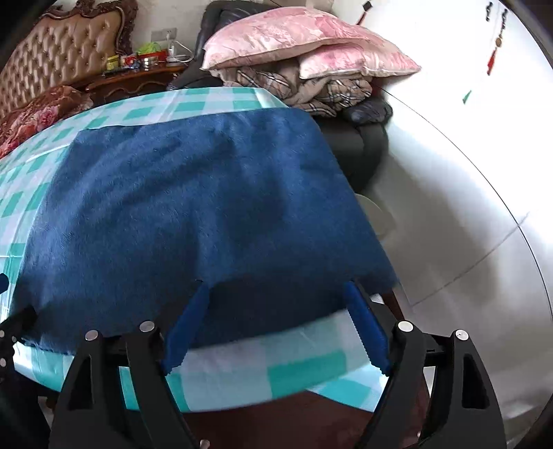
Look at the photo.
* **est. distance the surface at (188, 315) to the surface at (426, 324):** 95.9 centimeters
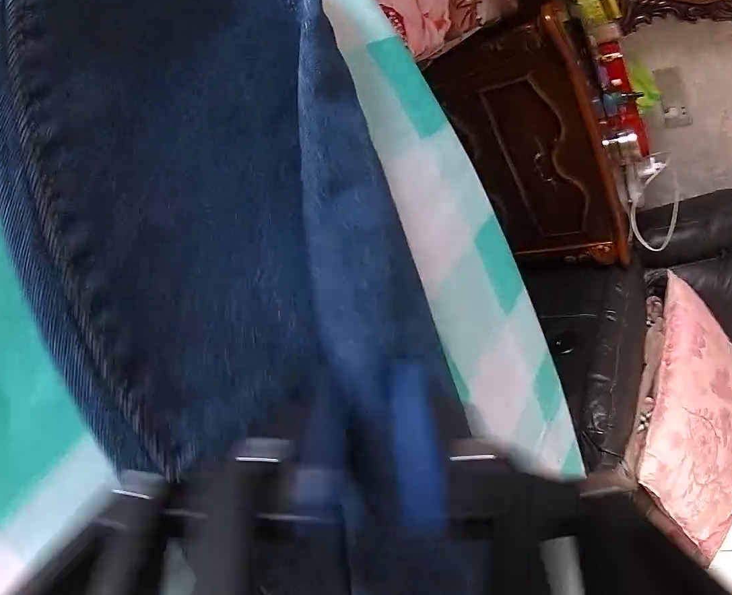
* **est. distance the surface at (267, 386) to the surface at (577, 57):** 78.3 centimeters
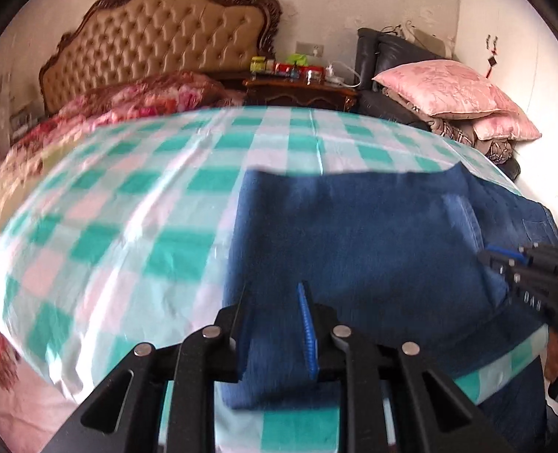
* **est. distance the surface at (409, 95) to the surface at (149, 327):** 101.3 centimeters
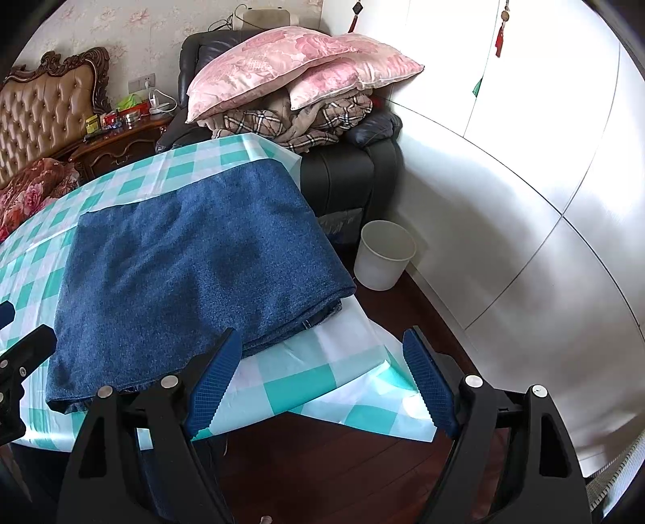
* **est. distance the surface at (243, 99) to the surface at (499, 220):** 84.7 centimeters
